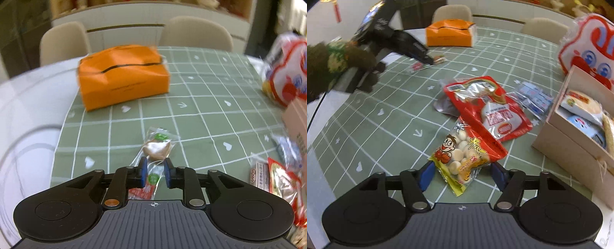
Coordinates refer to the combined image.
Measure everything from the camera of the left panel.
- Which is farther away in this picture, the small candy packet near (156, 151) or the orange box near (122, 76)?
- Looking at the small candy packet near (156, 151) and the orange box near (122, 76), the one further back is the orange box.
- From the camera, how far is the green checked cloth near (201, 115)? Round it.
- Along the camera's viewing axis, the green checked cloth near (201, 115) is 24 centimeters out.
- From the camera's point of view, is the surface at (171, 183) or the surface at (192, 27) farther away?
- Comparing how far the surface at (192, 27) and the surface at (171, 183) are from the camera, the farther is the surface at (192, 27).
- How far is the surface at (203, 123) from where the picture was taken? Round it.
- In this image, the depth of the surface at (203, 123) is roughly 23 centimeters.
